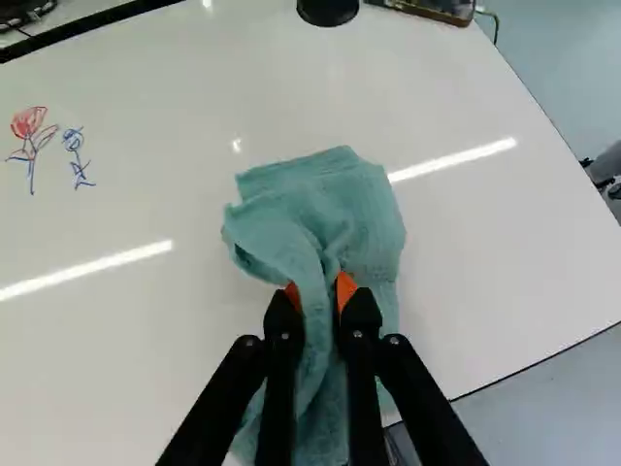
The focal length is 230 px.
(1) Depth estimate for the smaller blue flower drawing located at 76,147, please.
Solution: 0.276 m.
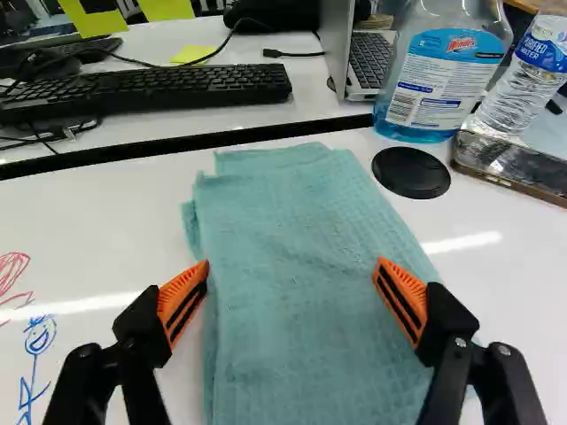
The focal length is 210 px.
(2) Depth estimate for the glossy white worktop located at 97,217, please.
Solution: 0.222 m.
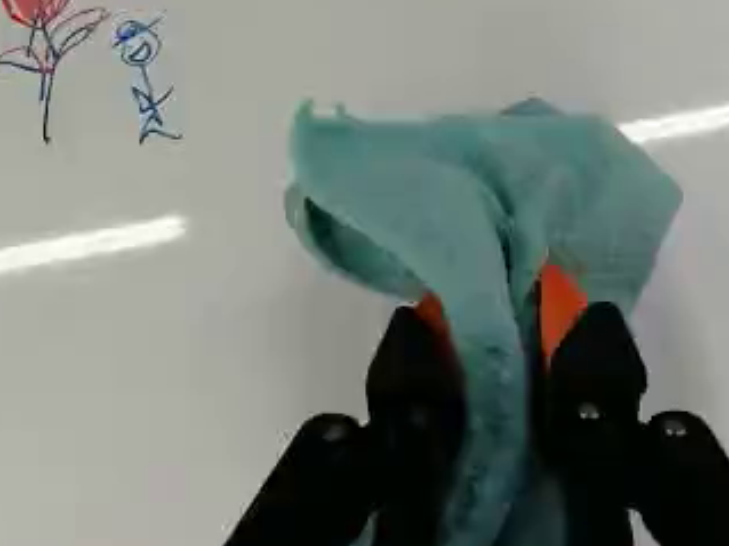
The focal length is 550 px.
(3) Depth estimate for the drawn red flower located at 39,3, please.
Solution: 0.400 m.
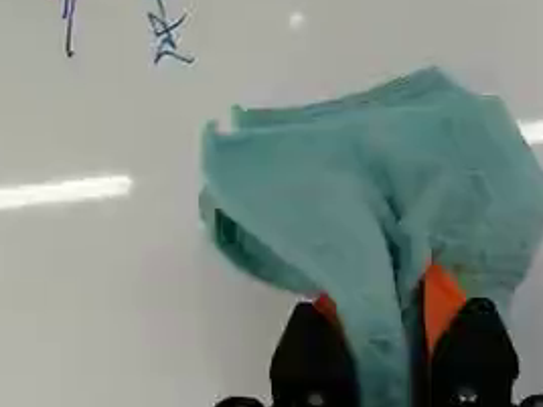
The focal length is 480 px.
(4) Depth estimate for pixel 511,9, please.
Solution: 0.292 m.
